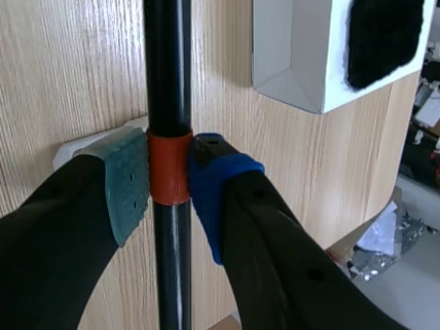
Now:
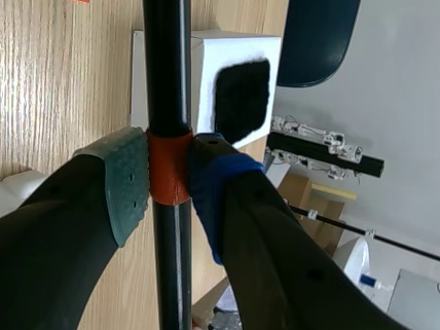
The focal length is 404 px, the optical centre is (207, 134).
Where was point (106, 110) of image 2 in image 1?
[225, 49]
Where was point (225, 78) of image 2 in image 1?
[362, 5]
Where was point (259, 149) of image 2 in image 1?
[410, 85]
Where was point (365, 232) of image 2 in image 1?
out of view
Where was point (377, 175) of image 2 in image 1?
out of view
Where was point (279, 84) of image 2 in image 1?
[439, 5]
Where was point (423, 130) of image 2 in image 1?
out of view
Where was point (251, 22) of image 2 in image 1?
out of view
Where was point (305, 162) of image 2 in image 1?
out of view
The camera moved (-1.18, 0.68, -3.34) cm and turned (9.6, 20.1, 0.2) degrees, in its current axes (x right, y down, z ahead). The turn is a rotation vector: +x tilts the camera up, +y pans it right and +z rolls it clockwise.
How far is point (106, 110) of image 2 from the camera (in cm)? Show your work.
Same point in image 1: (225, 49)
Lens distortion: small
Without the rotation = (225, 49) rotated by (-9.6, -20.1, -0.2) degrees = (80, 116)
Disparity in x = 80 - 106 = -26 px
Pixels from centre = 80 - 207 = -127 px
Depth = (focal length * move right - pixels from centre * move ahead) / disparity = (404 * (-1.18) - (-127) * (-3.34)) / (-26) = (-476.72 - 424.18) / (-26) = -900.9 / (-26) = 34.6 cm
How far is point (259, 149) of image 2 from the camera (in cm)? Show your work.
Same point in image 1: (410, 85)
Lens distortion: small
Without the rotation = (410, 85) rotated by (-9.6, -20.1, -0.2) degrees = (253, 155)
Disparity in x = 253 - 259 = -6 px, too small to triangulate
Estimated depth ~ 65.7 cm
